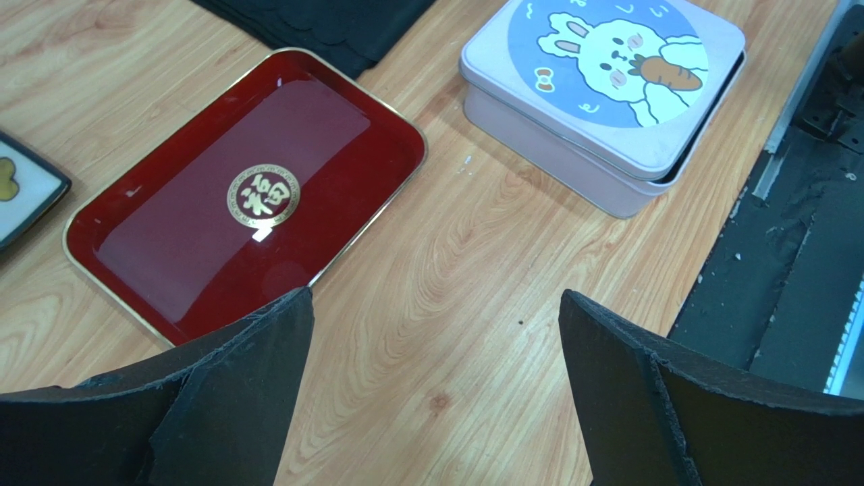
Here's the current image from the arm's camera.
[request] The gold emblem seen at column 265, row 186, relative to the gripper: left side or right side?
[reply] left
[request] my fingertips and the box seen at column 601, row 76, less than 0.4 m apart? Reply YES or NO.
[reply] YES
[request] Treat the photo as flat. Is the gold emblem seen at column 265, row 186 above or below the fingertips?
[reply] above
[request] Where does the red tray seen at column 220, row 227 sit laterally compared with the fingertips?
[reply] left by 0.166 m
